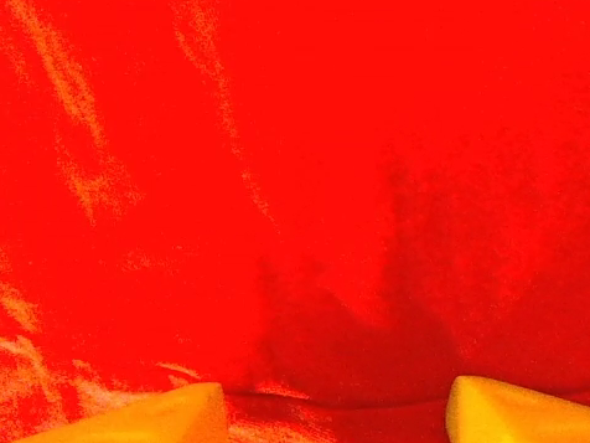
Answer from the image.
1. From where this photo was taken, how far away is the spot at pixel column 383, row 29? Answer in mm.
80 mm.
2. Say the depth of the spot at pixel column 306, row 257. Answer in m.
0.090 m.
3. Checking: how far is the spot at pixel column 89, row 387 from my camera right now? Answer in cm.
11.3 cm.
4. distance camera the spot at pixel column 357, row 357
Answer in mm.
92 mm.
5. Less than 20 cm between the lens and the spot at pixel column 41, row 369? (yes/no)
Yes.
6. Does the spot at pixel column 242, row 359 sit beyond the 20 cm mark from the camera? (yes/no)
No.
